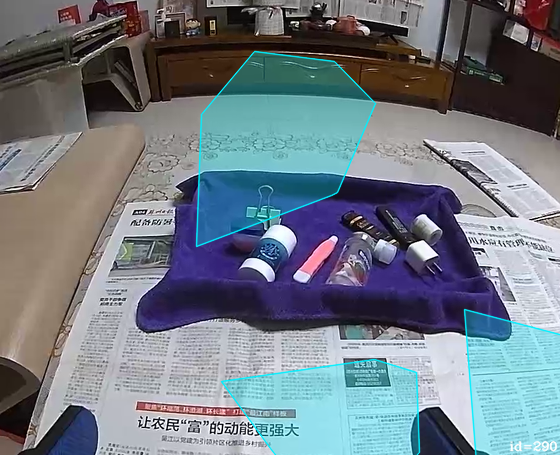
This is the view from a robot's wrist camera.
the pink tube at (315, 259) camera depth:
407 mm
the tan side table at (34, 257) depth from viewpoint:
356 mm
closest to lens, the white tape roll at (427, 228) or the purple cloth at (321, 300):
the purple cloth
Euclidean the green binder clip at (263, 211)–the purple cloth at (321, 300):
155 mm
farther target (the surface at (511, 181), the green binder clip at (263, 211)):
the surface at (511, 181)
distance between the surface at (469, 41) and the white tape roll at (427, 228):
2635 mm
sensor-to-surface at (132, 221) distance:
480 mm
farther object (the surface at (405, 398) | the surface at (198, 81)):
the surface at (198, 81)
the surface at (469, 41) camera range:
2298 mm
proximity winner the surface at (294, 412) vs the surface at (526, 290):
the surface at (294, 412)
